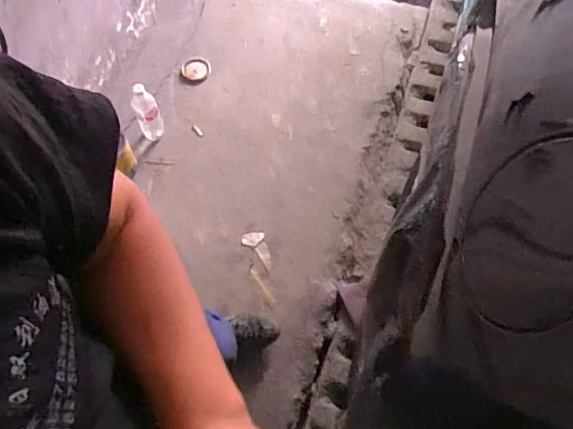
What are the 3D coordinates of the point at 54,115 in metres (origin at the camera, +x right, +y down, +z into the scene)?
(-0.148, -0.064, 0.320)

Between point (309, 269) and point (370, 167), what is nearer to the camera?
point (309, 269)

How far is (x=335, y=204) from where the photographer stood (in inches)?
61.20

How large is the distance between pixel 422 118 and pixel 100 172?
1549 millimetres

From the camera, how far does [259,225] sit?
1.506 meters

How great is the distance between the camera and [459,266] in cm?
59.4

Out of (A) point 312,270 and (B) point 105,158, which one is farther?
(A) point 312,270

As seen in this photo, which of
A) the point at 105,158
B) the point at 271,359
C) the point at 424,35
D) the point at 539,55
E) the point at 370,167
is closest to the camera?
the point at 105,158

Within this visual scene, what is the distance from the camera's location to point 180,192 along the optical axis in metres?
1.550

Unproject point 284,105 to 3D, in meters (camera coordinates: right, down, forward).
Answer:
(-0.006, -0.359, 1.656)

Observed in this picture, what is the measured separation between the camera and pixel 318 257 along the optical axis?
1477mm

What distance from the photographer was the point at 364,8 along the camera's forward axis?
184.4 centimetres

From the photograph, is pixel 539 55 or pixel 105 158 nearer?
pixel 105 158

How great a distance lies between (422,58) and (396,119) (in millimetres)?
309

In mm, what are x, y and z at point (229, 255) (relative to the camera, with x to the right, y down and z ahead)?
(-164, 117, 1439)

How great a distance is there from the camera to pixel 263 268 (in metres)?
1.434

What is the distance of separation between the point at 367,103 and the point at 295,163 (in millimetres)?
353

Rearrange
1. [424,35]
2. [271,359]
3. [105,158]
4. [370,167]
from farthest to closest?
[424,35] → [370,167] → [271,359] → [105,158]

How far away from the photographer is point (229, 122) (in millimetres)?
1667

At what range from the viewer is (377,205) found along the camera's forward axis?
5.216ft

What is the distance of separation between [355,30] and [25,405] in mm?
1787

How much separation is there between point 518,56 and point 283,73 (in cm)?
117.6

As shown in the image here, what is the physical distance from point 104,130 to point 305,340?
3.744ft
